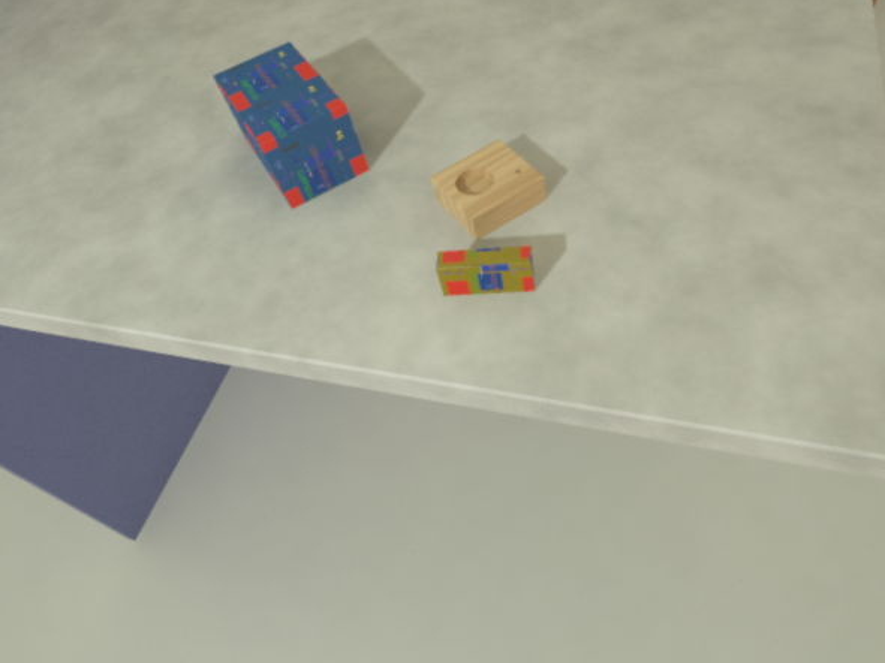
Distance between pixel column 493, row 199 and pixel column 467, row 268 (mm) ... 74
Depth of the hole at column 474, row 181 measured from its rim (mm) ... 9
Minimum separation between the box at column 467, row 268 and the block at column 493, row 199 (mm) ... 37
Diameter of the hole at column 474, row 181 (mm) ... 31
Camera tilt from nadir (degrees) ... 36
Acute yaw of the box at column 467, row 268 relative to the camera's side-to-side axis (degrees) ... 4
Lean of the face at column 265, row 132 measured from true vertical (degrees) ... 89
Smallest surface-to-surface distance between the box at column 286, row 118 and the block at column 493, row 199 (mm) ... 77
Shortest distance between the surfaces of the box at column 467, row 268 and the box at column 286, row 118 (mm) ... 151
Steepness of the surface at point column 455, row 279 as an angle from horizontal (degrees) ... 90
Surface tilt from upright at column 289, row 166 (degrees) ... 0
